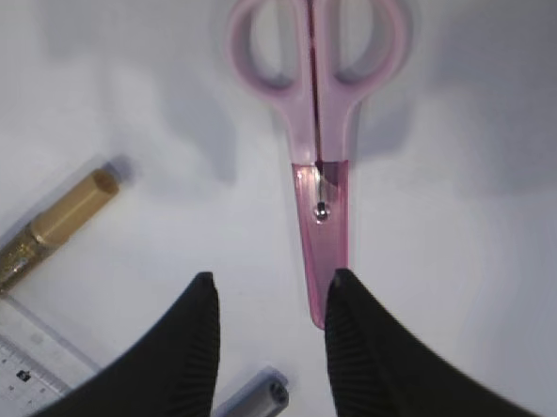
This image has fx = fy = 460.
How far back from the lens is the small pink plastic scissors @ [317, 148]? 149 millimetres
Range to the surface at [469, 89]? 140 millimetres
Depth estimate for the surface at [350, 347], please. 93 millimetres
What distance is the surface at [149, 85] from the camera at? 150 millimetres
What's the z-distance of the surface at [278, 89] from the camera? 144 millimetres
Which has the larger depth value, the surface at [388, 382] or the surface at [26, 189]? the surface at [26, 189]
how far away is the surface at [533, 102] from the camera in this shot 140 millimetres
how far between the surface at [469, 89] and the small pink plastic scissors @ [317, 148] 49 millimetres
